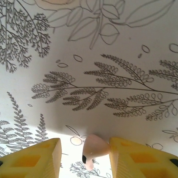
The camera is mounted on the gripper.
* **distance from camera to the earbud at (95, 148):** 90mm.
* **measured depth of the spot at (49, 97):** 93mm.
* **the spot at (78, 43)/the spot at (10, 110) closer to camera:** The spot at (78, 43).
